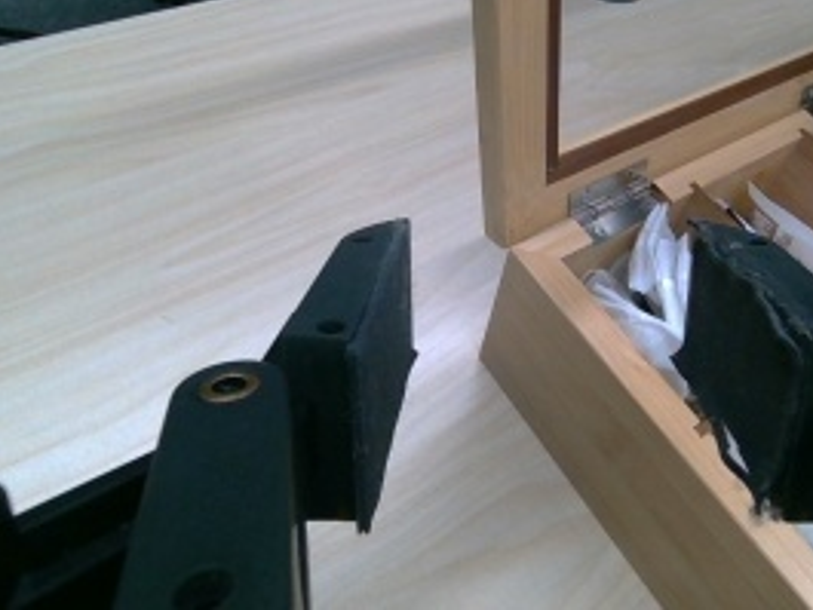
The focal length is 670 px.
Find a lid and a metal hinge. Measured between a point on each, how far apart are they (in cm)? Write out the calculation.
Lid: at (670, 10), depth ~ 22.5 cm
Metal hinge: at (612, 203), depth ~ 24.0 cm
Difference across the image ~ 6.7 cm
Depth difference = 24.0 - 22.5 = 1.5 cm
Total distance = sqrt(difference across the image**2 + depth difference**2) = sqrt(6.7**2 + 1.5**2) = 6.9 cm
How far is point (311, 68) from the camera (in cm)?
37.5
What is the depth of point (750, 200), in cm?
27.5
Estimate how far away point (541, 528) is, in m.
0.238
